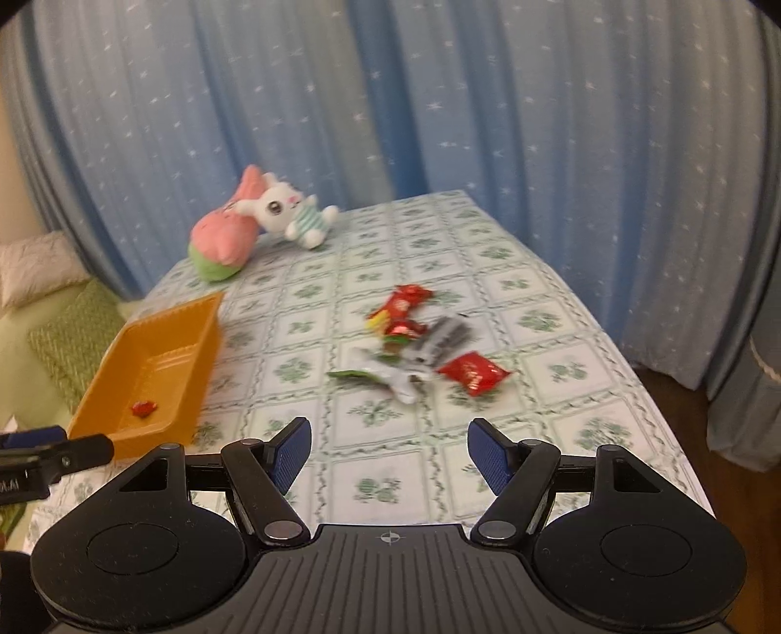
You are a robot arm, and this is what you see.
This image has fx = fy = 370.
1. Kindly provide the distance between the white rabbit plush @ (283, 210) and the orange basket @ (158, 360). Reply in plain English.
Roughly 0.360m.
2. Kindly provide the distance between the small red candy @ (142, 408) and the red snack pack @ (473, 370). Reply in plain English.
Roughly 0.426m.
3. The red snack pack @ (473, 370) — how wide is it in reality? Reply in plain English.
0.034m wide.
4. Camera-to-white rabbit plush @ (283, 210) range? Reply in plain English.
Around 0.653m.
5. the small red candy @ (142, 408) or the orange basket @ (158, 360) nearer to camera
Reply in plain English.
The small red candy, it seems.
